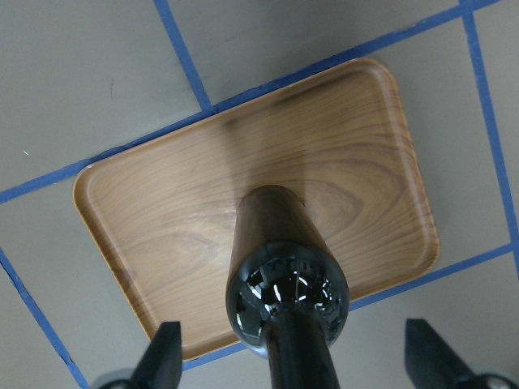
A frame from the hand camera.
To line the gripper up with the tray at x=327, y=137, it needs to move 4.7 cm right.
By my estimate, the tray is 35.2 cm from the camera.
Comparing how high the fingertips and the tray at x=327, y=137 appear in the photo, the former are lower.
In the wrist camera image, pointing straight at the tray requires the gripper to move up.
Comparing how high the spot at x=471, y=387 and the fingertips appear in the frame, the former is lower.
